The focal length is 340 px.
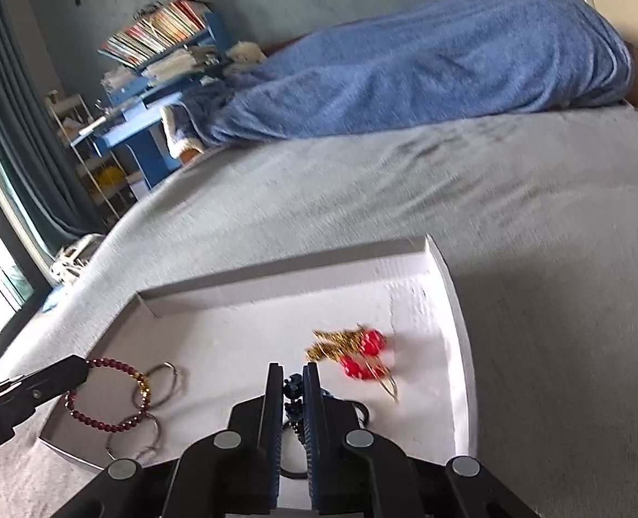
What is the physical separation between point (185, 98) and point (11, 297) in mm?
1632

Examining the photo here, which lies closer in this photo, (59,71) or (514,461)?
(514,461)

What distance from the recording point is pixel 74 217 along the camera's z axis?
161.7 centimetres

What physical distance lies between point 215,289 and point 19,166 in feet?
6.142

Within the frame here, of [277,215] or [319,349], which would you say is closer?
[319,349]

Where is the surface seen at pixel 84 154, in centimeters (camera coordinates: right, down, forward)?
(-144.8, -70.9, 168.4)

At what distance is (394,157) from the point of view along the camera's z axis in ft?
1.693

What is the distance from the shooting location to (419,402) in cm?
16.9

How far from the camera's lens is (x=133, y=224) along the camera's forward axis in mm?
607

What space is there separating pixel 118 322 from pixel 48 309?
171.3 cm

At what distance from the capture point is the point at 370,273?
0.860ft

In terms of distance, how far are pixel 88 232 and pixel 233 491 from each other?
2.055 m

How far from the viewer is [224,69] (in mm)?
1407

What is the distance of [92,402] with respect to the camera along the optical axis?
22.6 cm

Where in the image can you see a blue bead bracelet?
[294, 405]

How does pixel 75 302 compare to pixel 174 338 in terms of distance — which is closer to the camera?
pixel 174 338

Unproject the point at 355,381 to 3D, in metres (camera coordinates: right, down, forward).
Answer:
(0.023, 0.073, 0.195)

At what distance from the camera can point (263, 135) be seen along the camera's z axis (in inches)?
35.61
